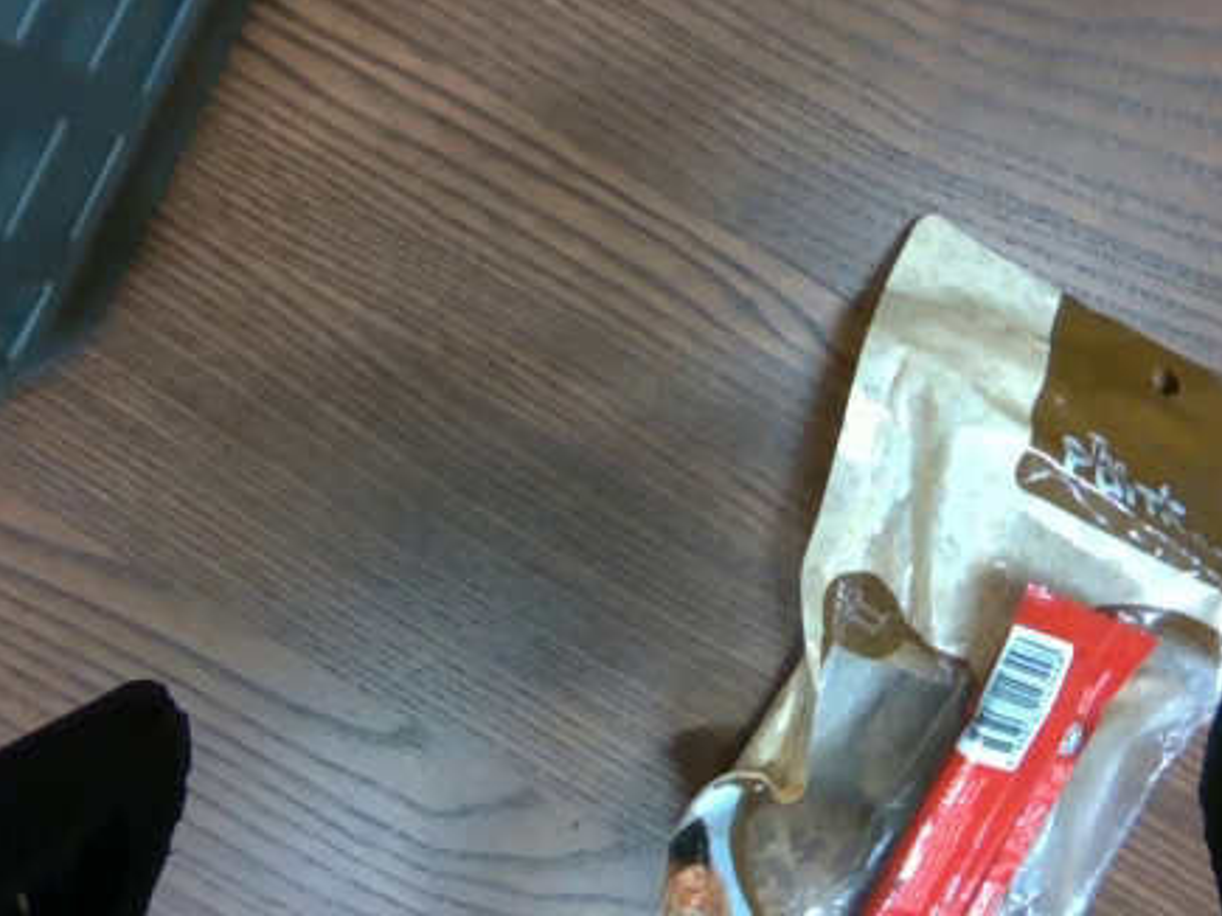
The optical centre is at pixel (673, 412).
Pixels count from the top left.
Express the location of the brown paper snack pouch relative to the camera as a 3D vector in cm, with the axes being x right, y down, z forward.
(9.0, 1.2, 21.2)
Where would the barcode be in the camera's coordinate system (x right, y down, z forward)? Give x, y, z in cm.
(8.1, 5.6, 20.3)
